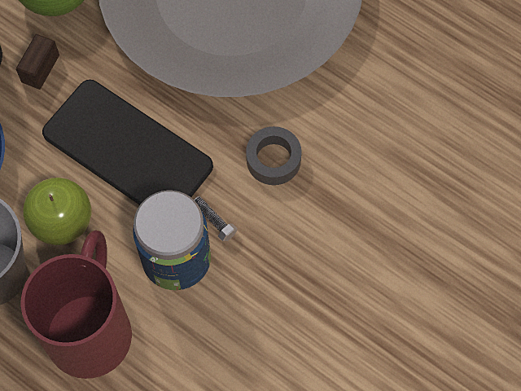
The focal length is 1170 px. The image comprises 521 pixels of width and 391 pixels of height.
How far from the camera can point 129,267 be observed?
104.4 cm

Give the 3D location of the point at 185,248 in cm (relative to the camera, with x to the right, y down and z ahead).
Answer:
(-6.1, 4.3, 95.0)

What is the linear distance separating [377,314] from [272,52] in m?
0.27

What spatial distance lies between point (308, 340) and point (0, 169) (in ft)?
1.03

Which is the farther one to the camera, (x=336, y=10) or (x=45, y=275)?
(x=336, y=10)

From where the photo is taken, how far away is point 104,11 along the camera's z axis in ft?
3.65

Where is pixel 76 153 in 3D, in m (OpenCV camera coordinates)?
(-0.170, -0.039, 1.077)

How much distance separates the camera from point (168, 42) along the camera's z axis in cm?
112.0

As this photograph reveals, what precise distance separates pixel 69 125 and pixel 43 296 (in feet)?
0.62

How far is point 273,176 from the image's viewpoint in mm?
1056

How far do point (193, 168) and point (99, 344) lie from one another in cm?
21.2

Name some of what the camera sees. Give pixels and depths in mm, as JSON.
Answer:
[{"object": "bolt", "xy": [216, 220], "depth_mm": 1048}, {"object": "phone", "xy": [124, 145], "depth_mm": 1080}]

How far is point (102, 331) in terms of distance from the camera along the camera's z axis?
2.991 ft

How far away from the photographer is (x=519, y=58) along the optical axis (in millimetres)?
1121

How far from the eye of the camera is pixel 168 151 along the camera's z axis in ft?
3.54

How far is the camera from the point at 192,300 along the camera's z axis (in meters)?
1.03

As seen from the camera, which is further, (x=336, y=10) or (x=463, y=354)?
(x=336, y=10)
